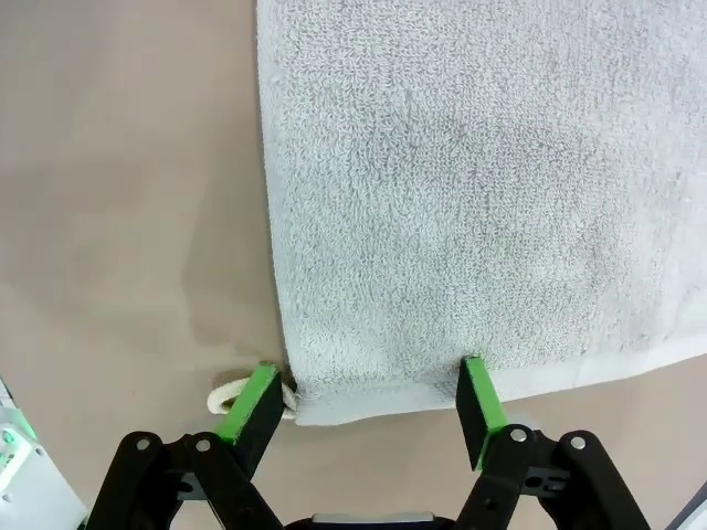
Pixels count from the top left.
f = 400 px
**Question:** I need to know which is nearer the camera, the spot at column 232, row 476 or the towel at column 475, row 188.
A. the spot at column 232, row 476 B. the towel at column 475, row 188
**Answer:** A

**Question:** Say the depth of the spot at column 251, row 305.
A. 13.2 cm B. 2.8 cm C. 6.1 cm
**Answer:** A

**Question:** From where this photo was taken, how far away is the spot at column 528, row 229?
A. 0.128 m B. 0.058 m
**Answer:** A

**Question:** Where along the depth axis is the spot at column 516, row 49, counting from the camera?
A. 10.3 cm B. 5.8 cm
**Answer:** A

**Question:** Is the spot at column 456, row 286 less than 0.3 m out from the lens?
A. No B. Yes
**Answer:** B

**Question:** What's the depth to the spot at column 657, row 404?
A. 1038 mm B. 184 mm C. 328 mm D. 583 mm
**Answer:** B

